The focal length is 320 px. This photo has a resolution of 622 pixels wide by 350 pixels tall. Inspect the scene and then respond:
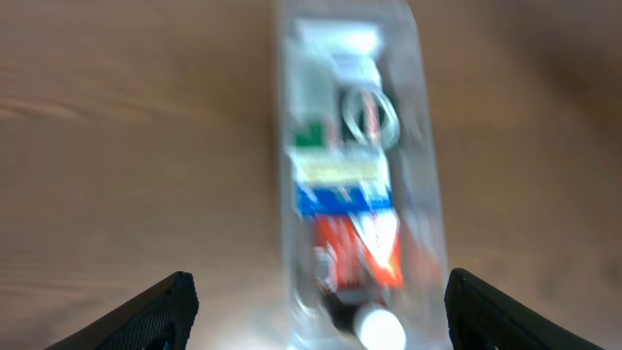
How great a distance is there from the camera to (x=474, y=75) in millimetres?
428

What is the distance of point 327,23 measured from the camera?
33.1 cm

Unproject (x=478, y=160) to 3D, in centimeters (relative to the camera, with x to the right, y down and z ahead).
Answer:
(21.0, -1.9, 39.9)

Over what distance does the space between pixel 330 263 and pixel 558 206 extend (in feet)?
1.011

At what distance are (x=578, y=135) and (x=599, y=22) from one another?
200mm

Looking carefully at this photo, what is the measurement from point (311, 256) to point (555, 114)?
1.267ft

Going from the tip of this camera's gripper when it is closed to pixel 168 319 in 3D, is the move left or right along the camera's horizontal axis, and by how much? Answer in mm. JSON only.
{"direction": "left", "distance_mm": 36}

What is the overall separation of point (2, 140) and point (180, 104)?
7.33 inches

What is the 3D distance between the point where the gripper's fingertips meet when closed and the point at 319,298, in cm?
26.0

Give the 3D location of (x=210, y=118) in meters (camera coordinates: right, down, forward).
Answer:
(-0.121, -0.067, 0.369)

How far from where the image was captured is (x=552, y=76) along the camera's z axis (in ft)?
1.457

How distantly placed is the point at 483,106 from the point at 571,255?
0.214 meters

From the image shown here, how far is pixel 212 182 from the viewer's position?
0.352 m

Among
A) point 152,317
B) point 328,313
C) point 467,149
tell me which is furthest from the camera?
point 467,149

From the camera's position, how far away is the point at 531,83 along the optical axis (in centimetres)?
43.6

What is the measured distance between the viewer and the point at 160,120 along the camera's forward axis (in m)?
0.361

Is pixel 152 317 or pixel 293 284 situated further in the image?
pixel 293 284

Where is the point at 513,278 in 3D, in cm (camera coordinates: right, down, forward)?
(23.6, 12.1, 36.8)

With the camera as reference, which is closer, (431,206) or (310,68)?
(310,68)

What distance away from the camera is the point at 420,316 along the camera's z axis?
34.5 cm

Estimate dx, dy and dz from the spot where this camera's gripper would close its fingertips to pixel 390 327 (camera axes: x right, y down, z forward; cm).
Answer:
(6.6, 9.4, 16.9)

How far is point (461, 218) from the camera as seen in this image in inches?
14.88

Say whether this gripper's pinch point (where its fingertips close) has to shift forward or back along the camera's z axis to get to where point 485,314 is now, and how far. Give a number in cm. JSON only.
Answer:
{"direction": "back", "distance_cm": 2.2}

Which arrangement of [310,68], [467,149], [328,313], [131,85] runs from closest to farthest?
[328,313] → [310,68] → [131,85] → [467,149]

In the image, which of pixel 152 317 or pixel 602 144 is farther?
pixel 602 144

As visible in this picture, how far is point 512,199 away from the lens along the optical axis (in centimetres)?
39.2

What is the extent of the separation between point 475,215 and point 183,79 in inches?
15.31
